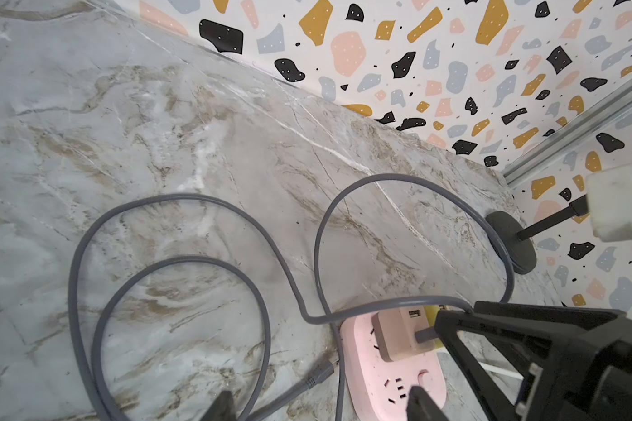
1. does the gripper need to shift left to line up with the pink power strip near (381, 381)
no
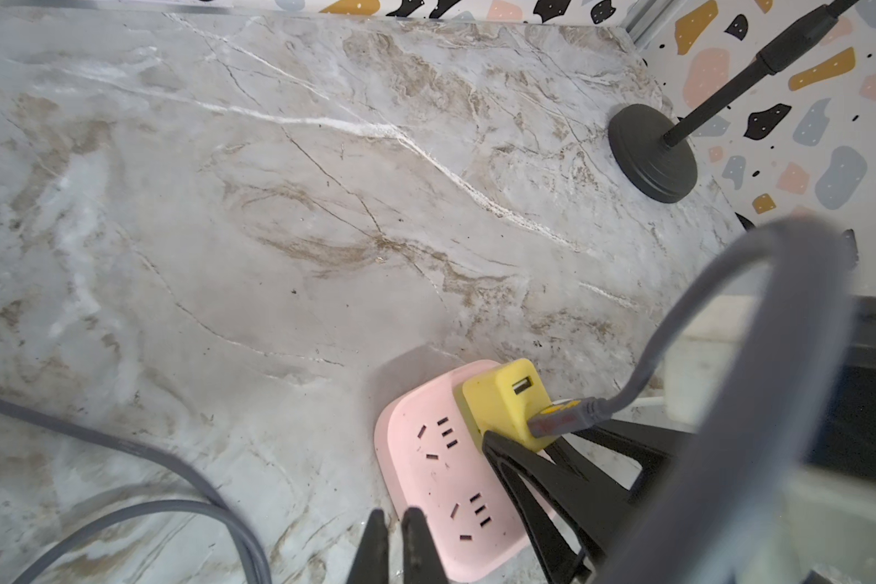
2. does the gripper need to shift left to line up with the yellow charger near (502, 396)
no
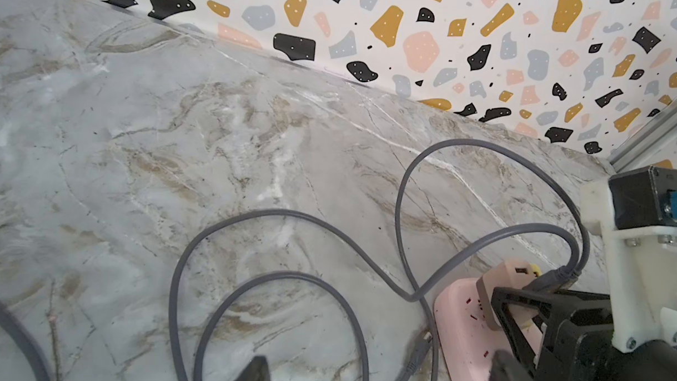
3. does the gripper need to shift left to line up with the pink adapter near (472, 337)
no
